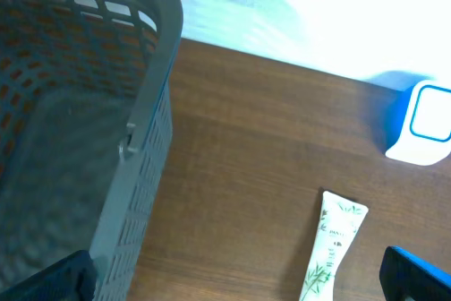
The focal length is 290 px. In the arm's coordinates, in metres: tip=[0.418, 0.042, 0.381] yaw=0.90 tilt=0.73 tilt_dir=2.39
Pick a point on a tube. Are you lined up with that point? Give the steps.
Tube: pixel (343, 213)
Spot straight below the gripper: (222, 247)
Error right in the image ≈ 0.199 m
Error up in the image ≈ 0.056 m
Image right, in the arm's axes = (cos(yaw), sin(yaw)) = (cos(0.90), sin(0.90)) = (0.622, 0.783)
Image up, in the arm's axes = (-sin(yaw), cos(yaw)) = (-0.783, 0.622)
Move = error right × image right + error up × image up = 0.199 × (0.622, 0.783) + 0.056 × (-0.783, 0.622) = (0.080, 0.191) m
Goal = tip + move = (0.418, 0.042) + (0.080, 0.191) = (0.498, 0.233) m
Distance to move = √(0.080² + 0.191²) = 0.207 m
Lined up (within 0.02 m)? 0.207 ≥ 0.02, so no
